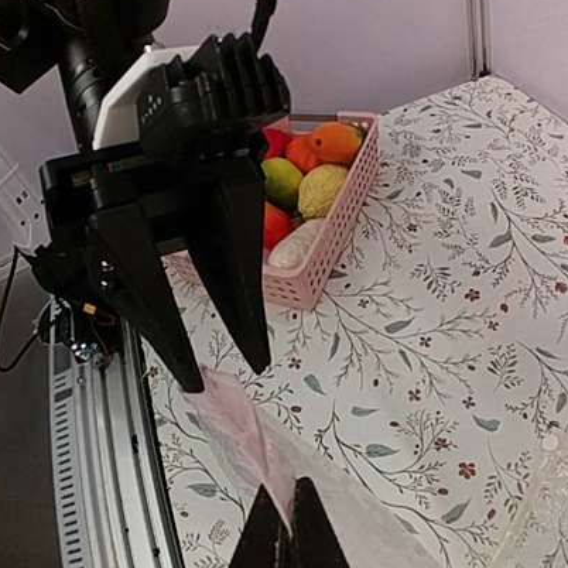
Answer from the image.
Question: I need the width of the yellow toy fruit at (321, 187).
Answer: 4.8 centimetres.

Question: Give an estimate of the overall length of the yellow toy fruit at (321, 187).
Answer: 7.6 centimetres.

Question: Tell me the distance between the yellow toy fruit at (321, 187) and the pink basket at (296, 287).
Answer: 14.6 centimetres.

